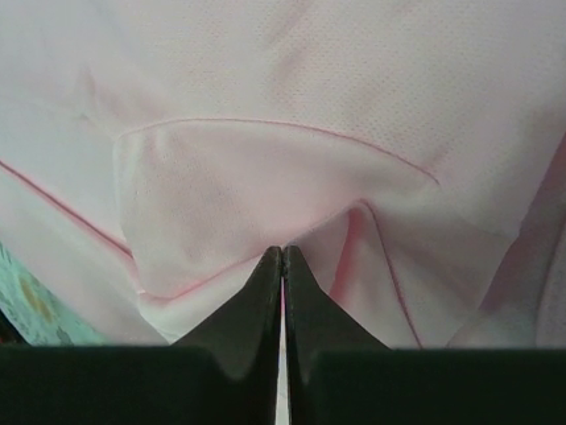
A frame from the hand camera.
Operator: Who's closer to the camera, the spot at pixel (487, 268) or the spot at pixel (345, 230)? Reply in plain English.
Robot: Should be the spot at pixel (487, 268).
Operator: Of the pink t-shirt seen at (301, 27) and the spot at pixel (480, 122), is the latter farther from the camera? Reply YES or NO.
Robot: NO
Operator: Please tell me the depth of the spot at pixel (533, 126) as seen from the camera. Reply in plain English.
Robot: About 0.105 meters from the camera.
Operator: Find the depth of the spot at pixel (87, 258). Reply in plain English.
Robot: It's about 0.336 meters away.
